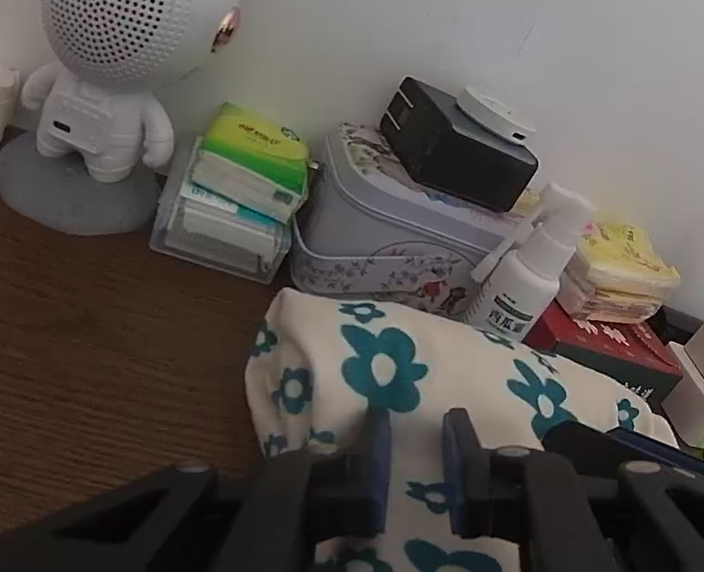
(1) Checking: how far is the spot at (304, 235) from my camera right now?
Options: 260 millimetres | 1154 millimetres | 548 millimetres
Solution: 260 millimetres
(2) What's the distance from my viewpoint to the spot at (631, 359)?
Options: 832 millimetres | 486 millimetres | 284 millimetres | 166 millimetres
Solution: 284 millimetres
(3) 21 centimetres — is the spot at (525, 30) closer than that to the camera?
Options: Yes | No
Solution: No
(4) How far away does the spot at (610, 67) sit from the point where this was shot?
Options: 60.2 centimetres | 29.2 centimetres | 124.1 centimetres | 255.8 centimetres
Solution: 29.2 centimetres
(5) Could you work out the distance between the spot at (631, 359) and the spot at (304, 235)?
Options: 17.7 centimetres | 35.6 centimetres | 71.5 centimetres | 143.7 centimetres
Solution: 17.7 centimetres
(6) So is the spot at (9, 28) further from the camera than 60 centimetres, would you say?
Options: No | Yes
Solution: No
